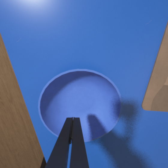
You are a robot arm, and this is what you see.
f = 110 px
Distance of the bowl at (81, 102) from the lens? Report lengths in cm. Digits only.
21.3
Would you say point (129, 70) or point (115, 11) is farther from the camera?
point (129, 70)
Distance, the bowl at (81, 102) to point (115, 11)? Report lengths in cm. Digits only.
16.9
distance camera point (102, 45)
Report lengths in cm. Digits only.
18.3
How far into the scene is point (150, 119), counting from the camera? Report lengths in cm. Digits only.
23.8
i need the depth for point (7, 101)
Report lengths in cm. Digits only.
114.8
